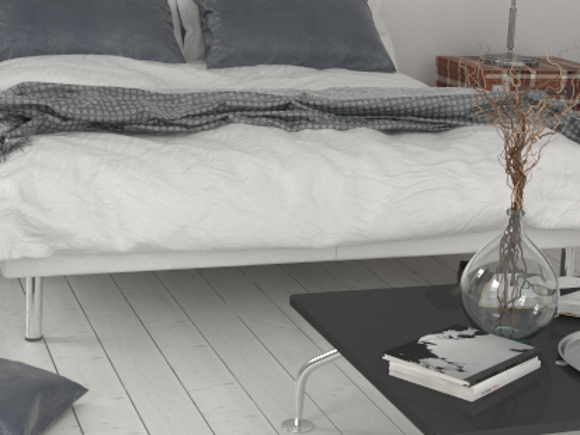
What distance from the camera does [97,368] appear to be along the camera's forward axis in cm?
329

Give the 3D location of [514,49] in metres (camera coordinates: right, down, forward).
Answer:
(1.13, -0.84, 6.19)

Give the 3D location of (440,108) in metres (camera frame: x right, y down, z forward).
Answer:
(0.49, -0.35, 4.03)

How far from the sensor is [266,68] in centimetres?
504

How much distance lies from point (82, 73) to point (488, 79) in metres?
1.81

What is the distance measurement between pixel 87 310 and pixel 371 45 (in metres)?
2.00

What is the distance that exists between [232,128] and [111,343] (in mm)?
752

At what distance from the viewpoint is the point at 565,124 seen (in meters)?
4.11

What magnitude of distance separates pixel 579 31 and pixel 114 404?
4.00 m

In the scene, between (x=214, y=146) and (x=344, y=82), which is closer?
(x=214, y=146)

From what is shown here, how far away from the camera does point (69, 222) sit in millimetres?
3246

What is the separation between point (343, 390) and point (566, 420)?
1.01 metres

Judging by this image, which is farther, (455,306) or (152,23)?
(152,23)

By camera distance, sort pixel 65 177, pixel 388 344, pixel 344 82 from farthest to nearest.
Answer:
pixel 344 82
pixel 65 177
pixel 388 344

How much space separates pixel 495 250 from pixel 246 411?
802mm

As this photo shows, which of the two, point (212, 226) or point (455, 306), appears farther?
point (212, 226)

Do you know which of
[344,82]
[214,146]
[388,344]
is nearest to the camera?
[388,344]

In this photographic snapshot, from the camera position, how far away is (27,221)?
10.6 feet

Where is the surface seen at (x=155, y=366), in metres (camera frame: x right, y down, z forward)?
(-0.35, 0.39, 3.32)

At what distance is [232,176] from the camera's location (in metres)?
3.44

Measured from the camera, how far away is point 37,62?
4.68 meters

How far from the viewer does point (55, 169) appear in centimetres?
332

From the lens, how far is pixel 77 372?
3.26 meters
